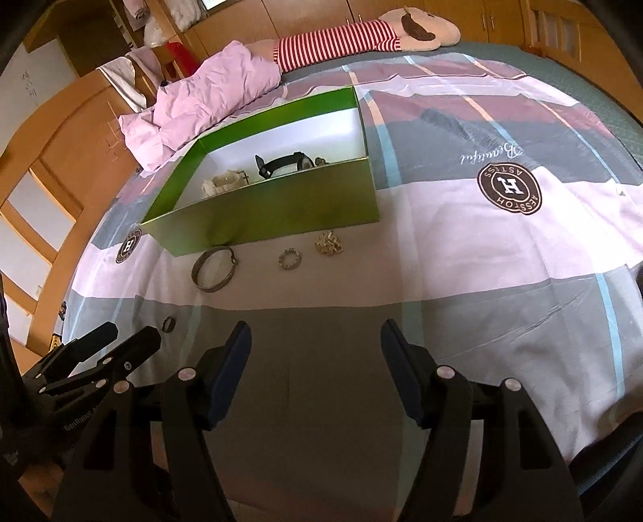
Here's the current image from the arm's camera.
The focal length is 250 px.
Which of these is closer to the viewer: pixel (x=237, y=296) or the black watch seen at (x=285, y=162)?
Pretty sure it's pixel (x=237, y=296).

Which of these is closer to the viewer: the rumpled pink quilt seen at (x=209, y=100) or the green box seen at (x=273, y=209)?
Pretty sure it's the green box.

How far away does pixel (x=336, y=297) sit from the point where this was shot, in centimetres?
Looks like 19.8cm.

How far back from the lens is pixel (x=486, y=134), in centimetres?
About 22.5cm from the camera.

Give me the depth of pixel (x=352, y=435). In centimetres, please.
Maybe 13.5cm.

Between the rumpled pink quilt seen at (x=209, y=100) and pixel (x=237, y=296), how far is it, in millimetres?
It's about 649mm.

